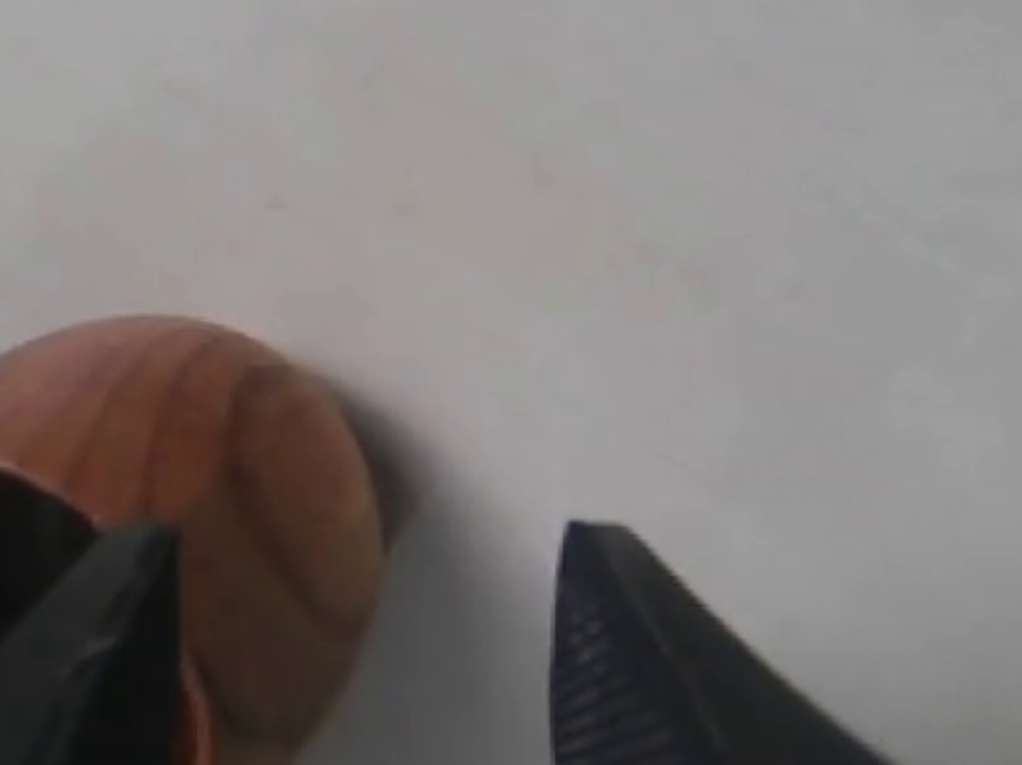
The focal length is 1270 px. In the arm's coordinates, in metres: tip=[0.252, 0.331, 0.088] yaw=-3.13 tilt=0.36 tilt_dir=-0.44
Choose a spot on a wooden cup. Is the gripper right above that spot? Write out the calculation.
Wooden cup: at (213, 473)
Spot straight below the gripper: (555, 358)
Offset right in the picture ≈ -0.031 m
Offset up in the picture ≈ -0.002 m
Picture right, in the arm's axes = (cos(yaw), sin(yaw)) = (cos(-3.13), sin(-3.13)) = (-1.000, -0.012)
Picture up, in the arm's axes = (-sin(yaw), cos(yaw)) = (0.012, -1.000)
Move = offset right × picture right + offset up × picture up = -0.031 × (-1.000, -0.012) + (-0.002) × (0.012, -1.000) = (0.031, 0.002) m
Target = tip + move = (0.252, 0.331) + (0.031, 0.002) = (0.283, 0.333) m
Distance to move = √(0.031² + 0.002²) = 0.031 m
Lined up (within 0.02 m)? 0.031 ≥ 0.02, so no
